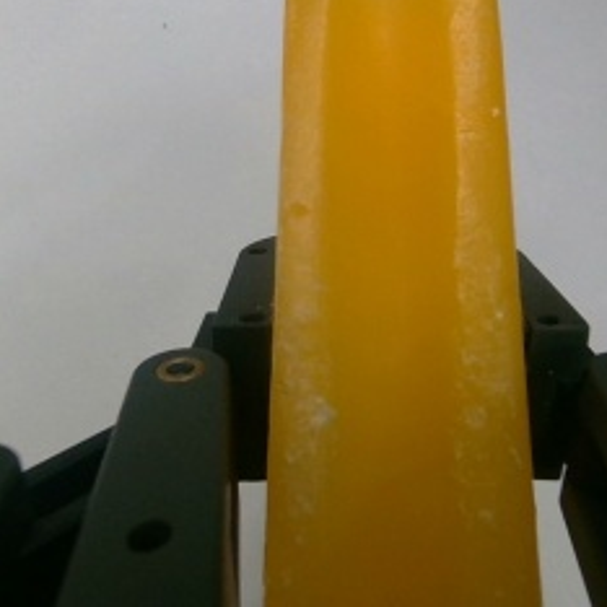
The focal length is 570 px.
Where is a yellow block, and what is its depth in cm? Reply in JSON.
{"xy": [398, 470], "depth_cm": 6.9}
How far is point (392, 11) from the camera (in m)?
0.08
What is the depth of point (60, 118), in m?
0.24
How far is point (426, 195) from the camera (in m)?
0.08
